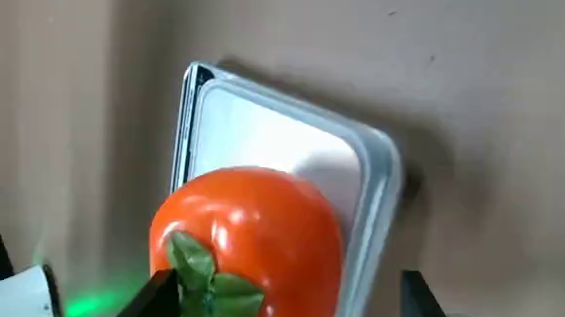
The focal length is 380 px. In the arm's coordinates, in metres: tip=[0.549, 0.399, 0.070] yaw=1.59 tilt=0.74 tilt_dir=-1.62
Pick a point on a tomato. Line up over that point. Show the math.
Tomato: pixel (259, 247)
Where the gripper would land: (292, 273)
Gap right in the image ~ 0.003 m
Gap up in the image ~ 0.017 m
Image right, in the arm's axes = (cos(yaw), sin(yaw)) = (cos(1.59), sin(1.59)) = (-0.019, 1.000)
Image up, in the arm's axes = (-sin(yaw), cos(yaw)) = (-1.000, -0.019)
Move = gap right * image right + gap up * image up = 0.003 * (-0.019, 1.000) + 0.017 * (-1.000, -0.019) = (-0.017, 0.003) m
New position = tip + move = (0.549, 0.399) + (-0.017, 0.003) = (0.532, 0.402) m
Length of the move = sqrt((-0.017)**2 + 0.003**2) = 0.017 m
Already lined up (within 0.02 m)? 0.017 < 0.02, so yes
